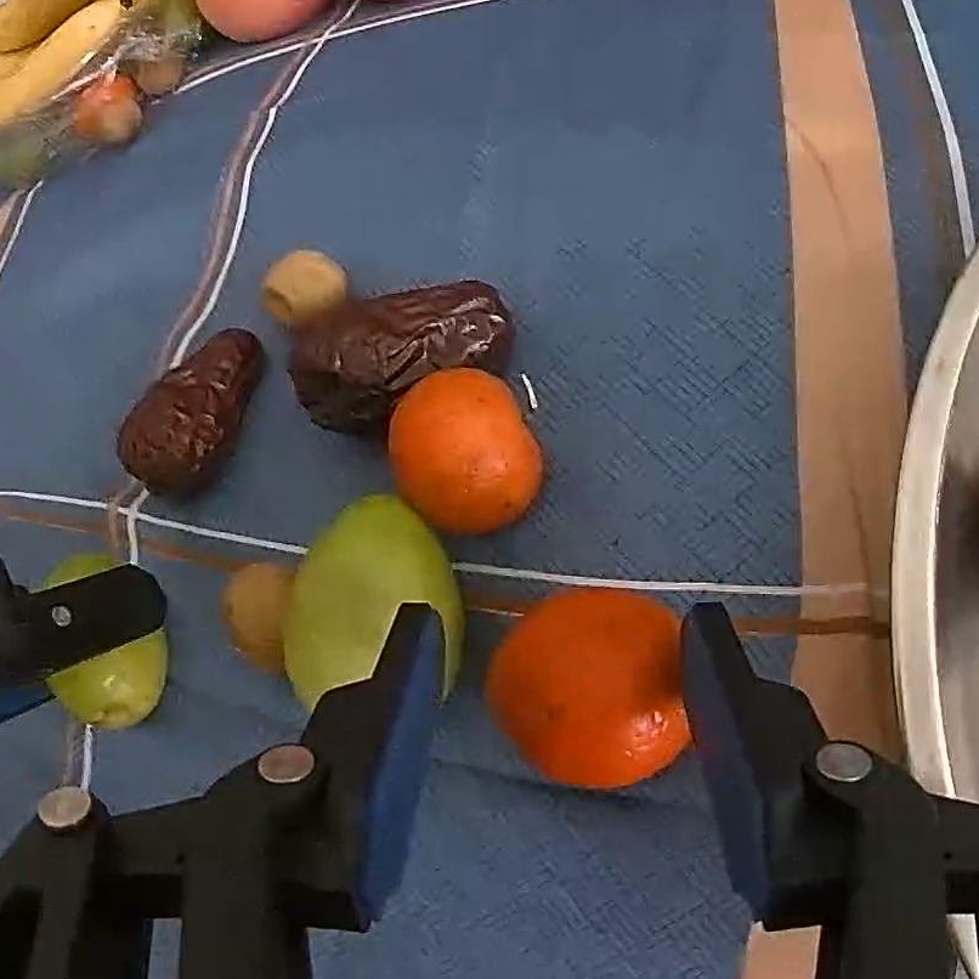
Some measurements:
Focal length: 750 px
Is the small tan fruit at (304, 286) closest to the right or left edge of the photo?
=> left
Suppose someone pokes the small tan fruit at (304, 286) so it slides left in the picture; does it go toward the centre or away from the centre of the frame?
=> away from the centre
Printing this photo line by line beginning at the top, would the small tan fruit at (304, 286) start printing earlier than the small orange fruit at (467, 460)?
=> yes
